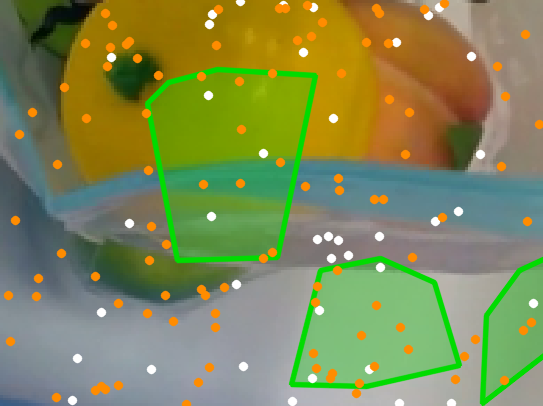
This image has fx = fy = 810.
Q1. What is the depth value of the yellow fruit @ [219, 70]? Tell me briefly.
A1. The camera is 17.9 cm from the yellow fruit @ [219, 70].

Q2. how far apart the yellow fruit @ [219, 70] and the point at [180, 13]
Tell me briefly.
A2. Somewhere around 1.7 cm.

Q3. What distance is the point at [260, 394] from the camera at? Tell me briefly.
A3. 38.0 cm.

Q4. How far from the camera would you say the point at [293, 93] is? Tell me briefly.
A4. 18.2 cm from the camera.

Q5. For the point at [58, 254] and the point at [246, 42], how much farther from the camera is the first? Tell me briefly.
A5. Looks like 14.2 cm.

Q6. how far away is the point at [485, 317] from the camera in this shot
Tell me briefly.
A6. The depth is 44.2 cm.

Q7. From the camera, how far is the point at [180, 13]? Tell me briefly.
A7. Looks like 18.2 cm.

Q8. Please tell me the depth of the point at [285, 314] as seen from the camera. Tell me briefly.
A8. Around 37.9 cm.

